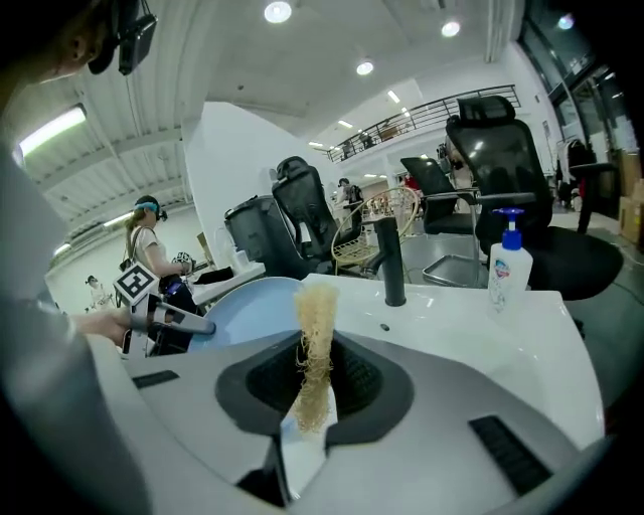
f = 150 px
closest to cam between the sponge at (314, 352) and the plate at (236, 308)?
sponge

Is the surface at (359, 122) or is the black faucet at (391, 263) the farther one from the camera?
surface at (359, 122)

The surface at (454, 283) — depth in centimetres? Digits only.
85.8

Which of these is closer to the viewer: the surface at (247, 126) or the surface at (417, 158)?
surface at (417, 158)

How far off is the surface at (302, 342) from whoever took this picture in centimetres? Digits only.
9.0

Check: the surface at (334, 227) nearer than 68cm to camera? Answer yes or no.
no

